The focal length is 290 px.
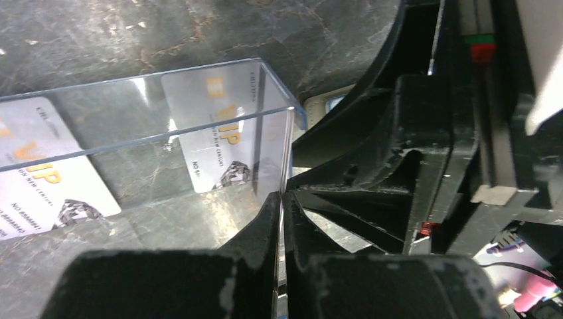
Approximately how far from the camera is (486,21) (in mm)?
76

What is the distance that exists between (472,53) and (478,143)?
2.5 cm

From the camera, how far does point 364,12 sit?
0.541ft

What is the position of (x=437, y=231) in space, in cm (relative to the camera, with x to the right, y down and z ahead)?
(6.5, 3.0, 12.3)

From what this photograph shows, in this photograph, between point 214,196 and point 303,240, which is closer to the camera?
point 303,240

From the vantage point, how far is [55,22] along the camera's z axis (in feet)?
0.41

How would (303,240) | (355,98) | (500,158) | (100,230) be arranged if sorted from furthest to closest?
(100,230) > (355,98) > (303,240) > (500,158)

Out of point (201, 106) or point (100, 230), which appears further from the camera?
point (100, 230)

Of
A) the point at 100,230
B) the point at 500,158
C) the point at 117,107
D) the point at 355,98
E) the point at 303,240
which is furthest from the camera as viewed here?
the point at 100,230

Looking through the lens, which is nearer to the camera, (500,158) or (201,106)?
(500,158)

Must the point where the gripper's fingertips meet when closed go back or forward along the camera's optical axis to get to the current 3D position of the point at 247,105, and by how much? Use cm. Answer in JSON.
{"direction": "forward", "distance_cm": 2.2}

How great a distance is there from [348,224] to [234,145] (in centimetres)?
9.1

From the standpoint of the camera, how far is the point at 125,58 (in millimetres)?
143

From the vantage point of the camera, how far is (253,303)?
0.154ft

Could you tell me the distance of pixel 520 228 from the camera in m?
0.41

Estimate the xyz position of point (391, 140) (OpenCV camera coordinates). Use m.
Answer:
(0.026, -0.005, 0.071)

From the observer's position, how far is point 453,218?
10.7 cm

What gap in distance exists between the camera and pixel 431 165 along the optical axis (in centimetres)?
7.1

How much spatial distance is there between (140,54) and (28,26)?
0.142 ft

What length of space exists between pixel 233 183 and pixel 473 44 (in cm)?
17.4

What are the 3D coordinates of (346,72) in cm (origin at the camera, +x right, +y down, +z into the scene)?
(3.9, -5.7, 18.6)

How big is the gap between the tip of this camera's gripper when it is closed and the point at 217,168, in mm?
71

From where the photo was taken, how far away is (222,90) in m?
0.17

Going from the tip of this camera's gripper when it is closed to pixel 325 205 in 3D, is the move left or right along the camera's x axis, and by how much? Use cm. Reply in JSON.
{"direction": "right", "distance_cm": 2.2}

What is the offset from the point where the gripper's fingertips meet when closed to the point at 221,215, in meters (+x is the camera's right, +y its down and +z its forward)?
(-0.051, 0.026, 0.085)

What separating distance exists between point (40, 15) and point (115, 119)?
0.06 m

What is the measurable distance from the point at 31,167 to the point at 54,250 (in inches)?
3.19
